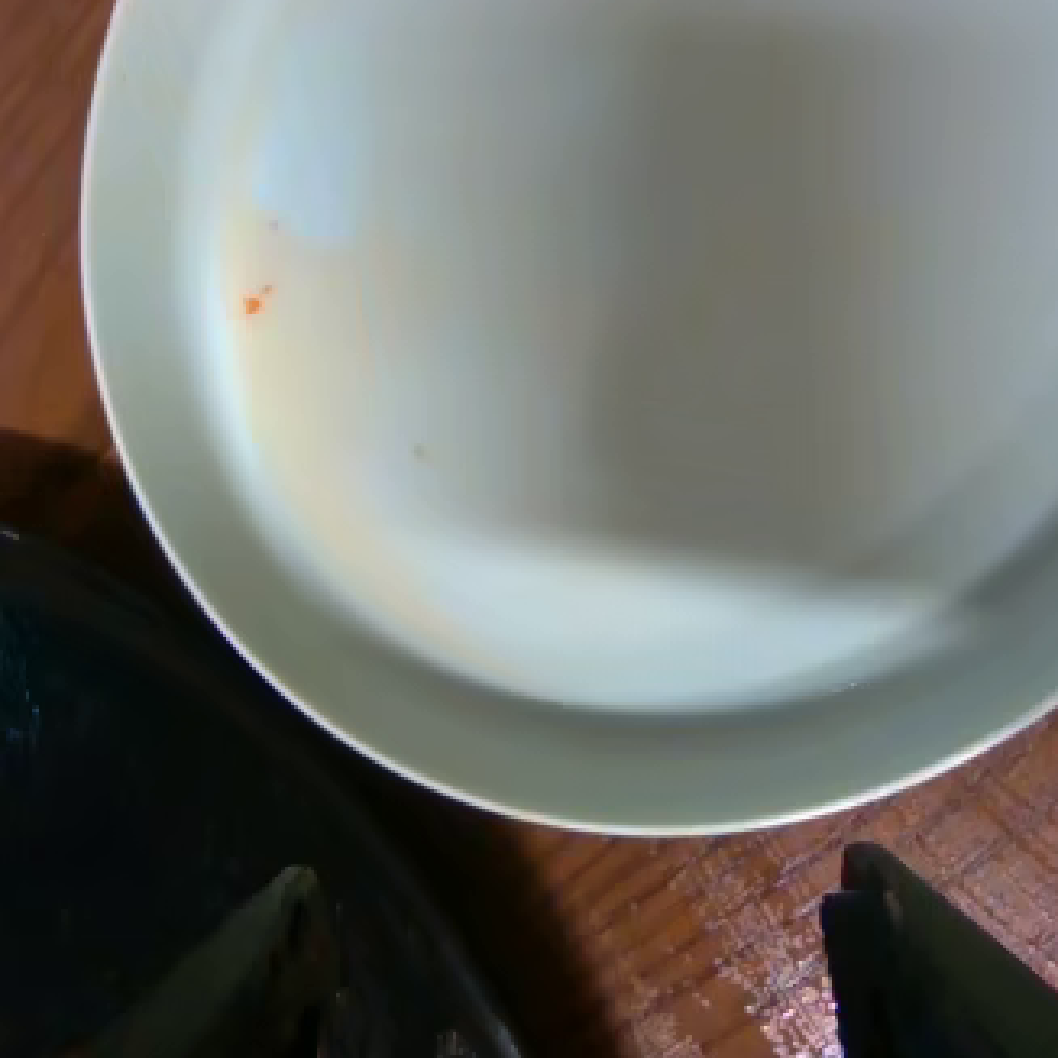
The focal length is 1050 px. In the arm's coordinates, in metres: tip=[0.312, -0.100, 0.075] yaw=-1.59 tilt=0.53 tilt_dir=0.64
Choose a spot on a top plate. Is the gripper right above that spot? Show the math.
Top plate: at (726, 334)
Going straight down, the gripper lands at: (700, 786)
Offset right in the image ~ 0.001 m
Offset up in the image ~ 0.070 m
Image right, in the arm's axes = (cos(yaw), sin(yaw)) = (cos(-1.59), sin(-1.59)) = (-0.019, -1.000)
Image up, in the arm's axes = (-sin(yaw), cos(yaw)) = (1.000, -0.019)
Move = offset right * image right + offset up * image up = 0.001 * (-0.019, -1.000) + 0.070 * (1.000, -0.019) = (0.070, -0.002) m
Goal = tip + move = (0.312, -0.100) + (0.070, -0.002) = (0.382, -0.102) m
Length of the move = sqrt(0.070**2 + (-0.002)**2) = 0.070 m
Lined up (within 0.02 m)? 0.070 >= 0.02, so no
